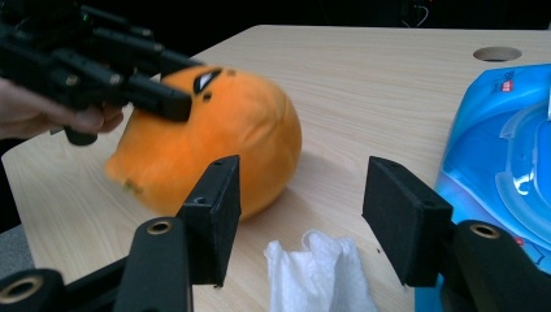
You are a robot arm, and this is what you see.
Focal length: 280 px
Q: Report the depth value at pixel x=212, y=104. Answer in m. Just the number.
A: 0.171
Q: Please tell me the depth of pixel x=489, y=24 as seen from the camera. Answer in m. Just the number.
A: 1.395
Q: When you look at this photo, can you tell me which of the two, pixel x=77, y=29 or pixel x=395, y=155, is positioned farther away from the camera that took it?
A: pixel x=395, y=155
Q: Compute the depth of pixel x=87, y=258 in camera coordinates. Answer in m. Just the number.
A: 0.242
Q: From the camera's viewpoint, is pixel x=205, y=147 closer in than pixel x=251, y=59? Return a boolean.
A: True
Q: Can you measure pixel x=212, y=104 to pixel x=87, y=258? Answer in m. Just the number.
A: 0.186
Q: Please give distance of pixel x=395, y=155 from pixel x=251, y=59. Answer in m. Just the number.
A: 0.376
